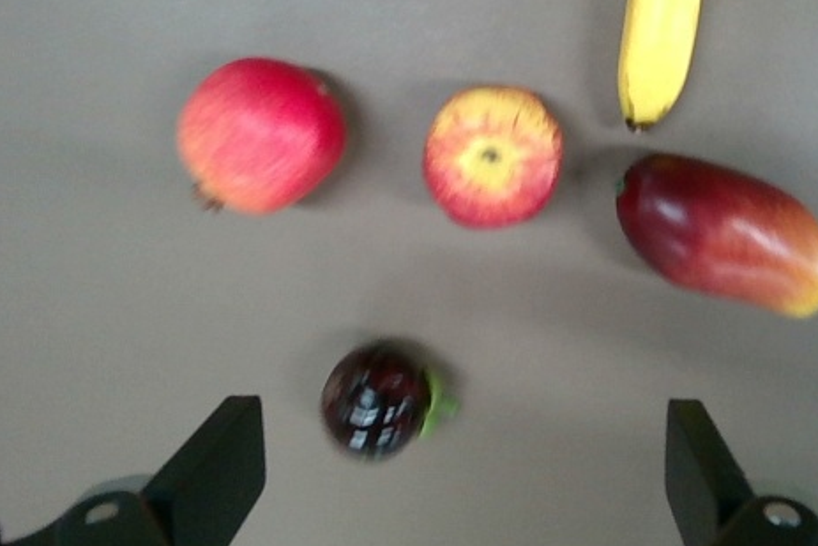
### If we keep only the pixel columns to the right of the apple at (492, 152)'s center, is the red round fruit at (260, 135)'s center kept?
no

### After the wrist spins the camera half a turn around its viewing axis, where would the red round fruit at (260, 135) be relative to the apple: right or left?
right

